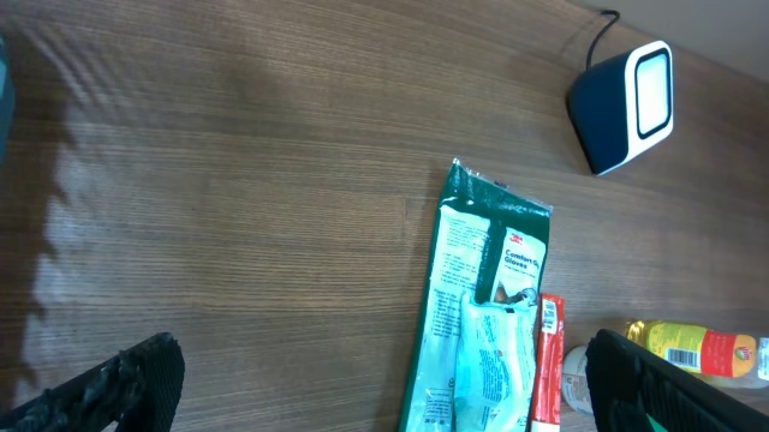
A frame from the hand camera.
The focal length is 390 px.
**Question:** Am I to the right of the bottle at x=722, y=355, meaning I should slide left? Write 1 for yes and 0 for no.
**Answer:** 0

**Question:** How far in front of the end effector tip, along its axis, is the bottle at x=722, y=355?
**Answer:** 19.8 cm.

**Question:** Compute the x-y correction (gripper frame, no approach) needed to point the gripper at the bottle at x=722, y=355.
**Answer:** Right: 31.6 cm; down: 20.4 cm.

